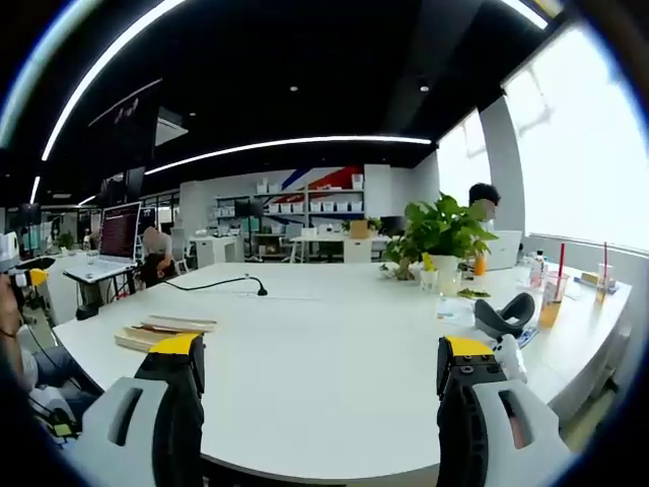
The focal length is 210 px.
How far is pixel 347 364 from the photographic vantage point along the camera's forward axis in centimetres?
33.6

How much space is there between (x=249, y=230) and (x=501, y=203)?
13.613 feet

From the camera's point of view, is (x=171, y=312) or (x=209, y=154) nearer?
(x=171, y=312)

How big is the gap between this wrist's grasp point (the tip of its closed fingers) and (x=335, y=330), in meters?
0.374

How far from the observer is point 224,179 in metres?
5.349

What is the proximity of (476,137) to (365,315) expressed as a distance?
319.1 cm

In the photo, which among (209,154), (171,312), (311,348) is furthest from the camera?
(209,154)

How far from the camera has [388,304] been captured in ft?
2.008

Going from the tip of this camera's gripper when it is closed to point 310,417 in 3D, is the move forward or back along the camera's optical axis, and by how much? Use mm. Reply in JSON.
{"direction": "forward", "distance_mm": 84}

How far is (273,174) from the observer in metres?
5.371

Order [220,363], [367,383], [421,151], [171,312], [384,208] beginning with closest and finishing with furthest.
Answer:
[367,383] → [220,363] → [171,312] → [421,151] → [384,208]

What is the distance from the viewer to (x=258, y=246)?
510.5cm

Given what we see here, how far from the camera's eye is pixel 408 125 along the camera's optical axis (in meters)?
3.131

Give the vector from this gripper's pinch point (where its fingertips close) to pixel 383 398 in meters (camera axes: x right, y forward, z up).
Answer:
(0.079, 0.114, -0.171)

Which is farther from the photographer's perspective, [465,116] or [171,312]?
[465,116]

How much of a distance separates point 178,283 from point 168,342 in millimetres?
909

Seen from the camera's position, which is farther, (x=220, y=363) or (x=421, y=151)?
(x=421, y=151)

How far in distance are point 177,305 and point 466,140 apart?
12.400 ft

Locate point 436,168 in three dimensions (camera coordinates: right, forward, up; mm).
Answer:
(2312, 3683, 1485)

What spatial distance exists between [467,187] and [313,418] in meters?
3.503

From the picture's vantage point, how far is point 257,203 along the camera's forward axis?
12.873 feet

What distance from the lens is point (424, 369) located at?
0.957ft

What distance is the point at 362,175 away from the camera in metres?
5.090

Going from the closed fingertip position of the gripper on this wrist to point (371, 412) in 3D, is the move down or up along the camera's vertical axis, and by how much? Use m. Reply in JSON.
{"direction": "down", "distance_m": 0.174}

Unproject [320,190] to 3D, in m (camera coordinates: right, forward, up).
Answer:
(-0.019, 5.177, 1.294)

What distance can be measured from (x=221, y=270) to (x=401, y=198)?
4.780 meters

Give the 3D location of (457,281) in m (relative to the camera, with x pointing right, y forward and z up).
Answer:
(0.476, 0.630, -0.136)
